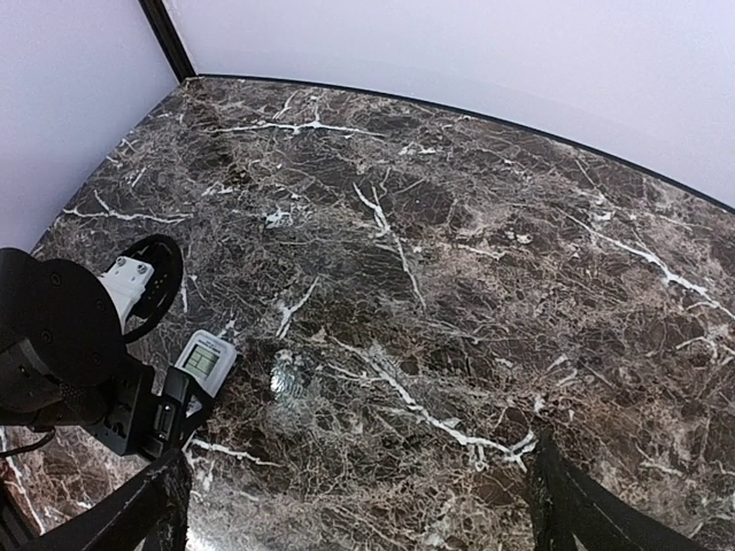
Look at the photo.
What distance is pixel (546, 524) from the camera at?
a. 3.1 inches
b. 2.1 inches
a
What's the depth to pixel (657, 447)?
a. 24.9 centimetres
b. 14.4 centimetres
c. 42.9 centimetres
a
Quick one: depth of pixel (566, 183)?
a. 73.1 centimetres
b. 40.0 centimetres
b
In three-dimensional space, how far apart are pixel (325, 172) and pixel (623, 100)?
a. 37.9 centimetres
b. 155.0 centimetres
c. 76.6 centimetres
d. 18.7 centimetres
a
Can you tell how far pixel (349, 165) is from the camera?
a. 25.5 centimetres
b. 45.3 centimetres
b
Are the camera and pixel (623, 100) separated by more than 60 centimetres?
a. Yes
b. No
b
